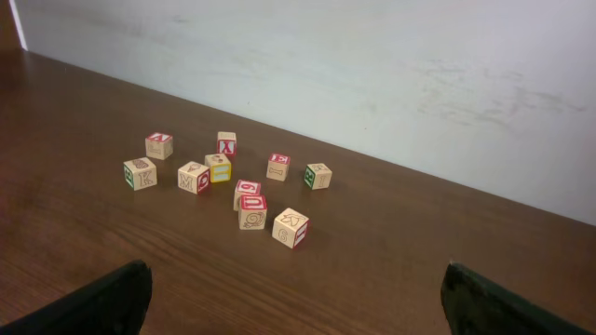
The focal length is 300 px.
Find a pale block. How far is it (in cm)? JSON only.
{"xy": [140, 167], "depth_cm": 39.0}
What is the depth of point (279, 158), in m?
0.481
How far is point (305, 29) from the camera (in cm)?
57.6
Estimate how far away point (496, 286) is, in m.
0.075
